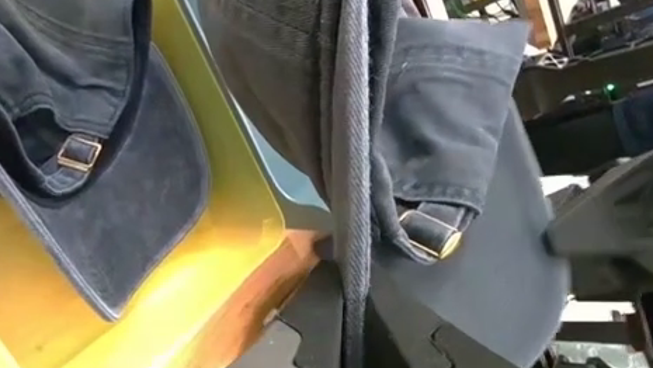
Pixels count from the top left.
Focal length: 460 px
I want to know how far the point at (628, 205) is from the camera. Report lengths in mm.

That's 208 mm.

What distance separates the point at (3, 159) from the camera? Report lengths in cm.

Roughly 19.6 cm.

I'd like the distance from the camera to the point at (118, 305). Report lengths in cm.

25.4 cm, roughly.

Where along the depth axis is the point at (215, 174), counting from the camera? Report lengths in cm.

Approximately 34.2 cm.

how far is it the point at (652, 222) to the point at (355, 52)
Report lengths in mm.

Close to 193 mm.

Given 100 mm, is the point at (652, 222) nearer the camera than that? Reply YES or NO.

NO

